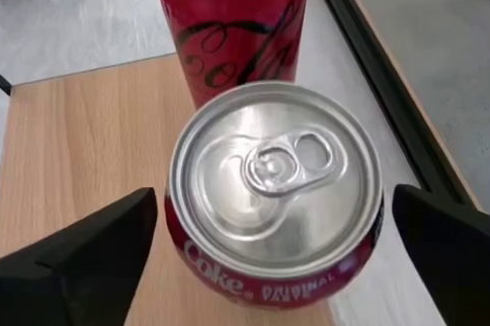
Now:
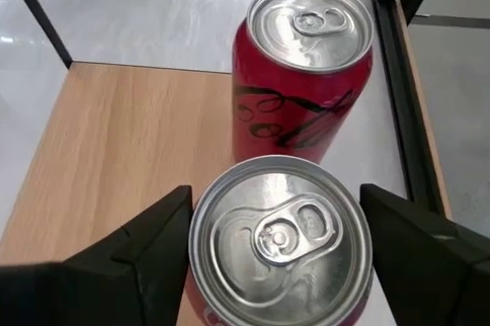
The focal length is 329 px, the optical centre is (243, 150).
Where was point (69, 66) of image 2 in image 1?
[9, 92]
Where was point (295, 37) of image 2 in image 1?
out of view
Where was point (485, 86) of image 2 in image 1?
[434, 19]
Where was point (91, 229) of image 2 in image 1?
hidden
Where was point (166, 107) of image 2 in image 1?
[123, 103]
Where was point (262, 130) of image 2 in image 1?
[217, 76]
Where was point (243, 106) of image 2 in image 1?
[190, 57]
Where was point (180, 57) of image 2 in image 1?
[126, 56]
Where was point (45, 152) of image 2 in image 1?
[7, 182]
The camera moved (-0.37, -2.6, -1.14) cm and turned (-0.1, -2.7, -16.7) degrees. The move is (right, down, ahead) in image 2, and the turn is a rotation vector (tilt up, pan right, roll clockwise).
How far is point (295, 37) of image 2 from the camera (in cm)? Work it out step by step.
Match in image 1: out of view, so can't triangulate
Estimated depth ≈ 13.9 cm
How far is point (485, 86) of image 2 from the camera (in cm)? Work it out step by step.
Match in image 1: (434, 19)
Lens distortion: small
With the camera's turn undone = (434, 19) rotated by (0.1, 2.7, 16.7) degrees = (486, 79)
Shift in y = 79 - 86 = -7 px, too small to triangulate
Estimated depth ≈ 130.9 cm
